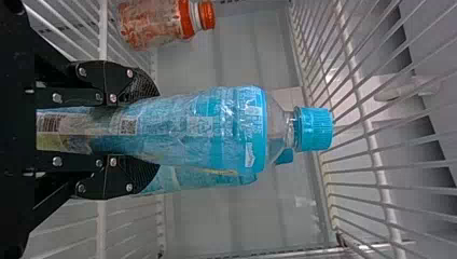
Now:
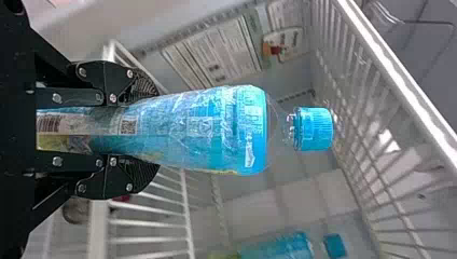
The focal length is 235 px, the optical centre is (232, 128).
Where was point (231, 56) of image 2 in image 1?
out of view
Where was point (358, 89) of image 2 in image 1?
out of view
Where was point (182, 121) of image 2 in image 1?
moved
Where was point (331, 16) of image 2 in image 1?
out of view
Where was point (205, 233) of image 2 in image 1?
hidden
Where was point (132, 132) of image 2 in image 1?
moved
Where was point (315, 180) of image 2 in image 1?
[270, 95]
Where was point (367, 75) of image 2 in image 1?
out of view
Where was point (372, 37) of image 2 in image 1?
out of view
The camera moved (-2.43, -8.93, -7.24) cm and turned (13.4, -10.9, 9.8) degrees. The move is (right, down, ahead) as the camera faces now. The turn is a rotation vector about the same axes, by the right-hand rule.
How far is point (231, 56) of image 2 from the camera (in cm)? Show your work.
Same point in image 1: out of view, so can't triangulate
Depth by eye ≈ 41.3 cm
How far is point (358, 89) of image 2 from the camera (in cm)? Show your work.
Same point in image 1: out of view, so can't triangulate
Depth by eye ≈ 27.1 cm
